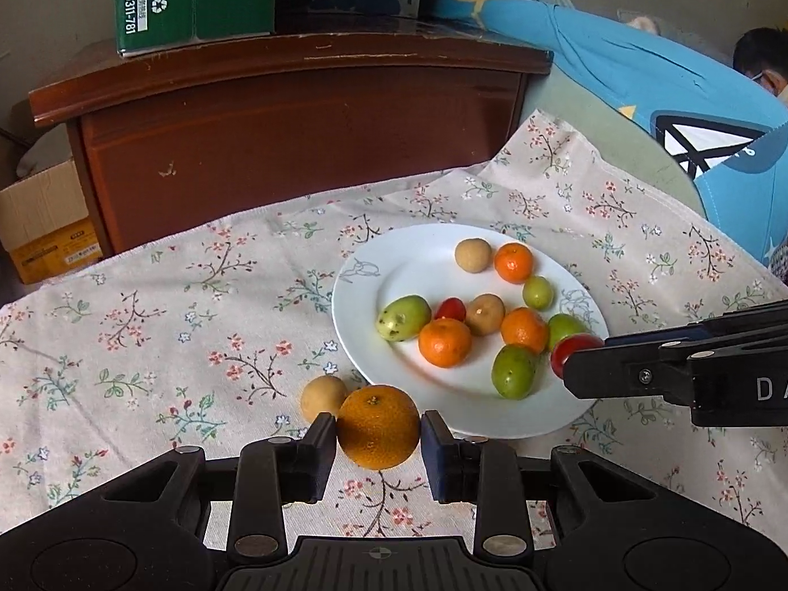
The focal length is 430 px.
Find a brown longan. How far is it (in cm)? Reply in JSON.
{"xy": [322, 396], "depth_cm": 22.1}
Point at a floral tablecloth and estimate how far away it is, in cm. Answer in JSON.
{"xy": [154, 337], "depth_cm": 26.5}
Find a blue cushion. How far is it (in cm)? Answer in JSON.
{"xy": [665, 92], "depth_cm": 28.4}
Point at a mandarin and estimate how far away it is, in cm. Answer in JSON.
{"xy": [378, 428], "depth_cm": 14.4}
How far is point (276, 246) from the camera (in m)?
0.333
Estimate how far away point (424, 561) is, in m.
0.055
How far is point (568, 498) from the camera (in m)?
0.076
